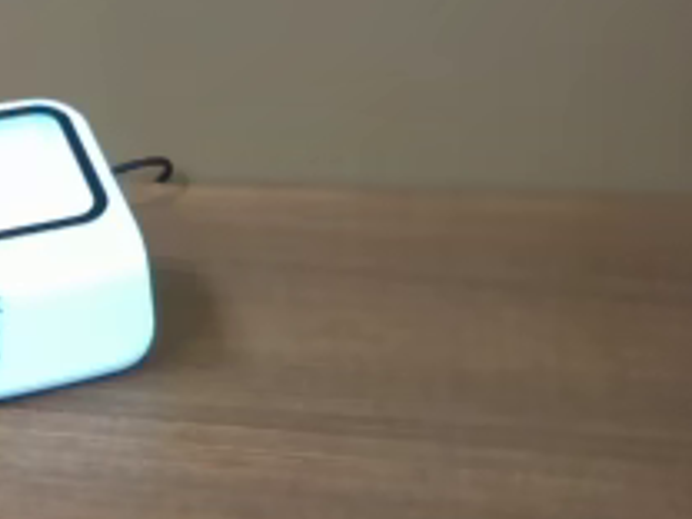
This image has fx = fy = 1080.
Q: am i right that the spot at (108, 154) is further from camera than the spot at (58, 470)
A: yes
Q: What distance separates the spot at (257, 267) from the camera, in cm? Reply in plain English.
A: The depth is 55.0 centimetres.
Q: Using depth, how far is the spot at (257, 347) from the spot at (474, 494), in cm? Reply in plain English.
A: Around 12.5 centimetres, point to point.
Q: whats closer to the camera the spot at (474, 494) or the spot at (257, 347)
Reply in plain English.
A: I'd say the spot at (474, 494).
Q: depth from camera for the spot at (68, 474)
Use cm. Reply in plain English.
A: 40.1 centimetres, roughly.
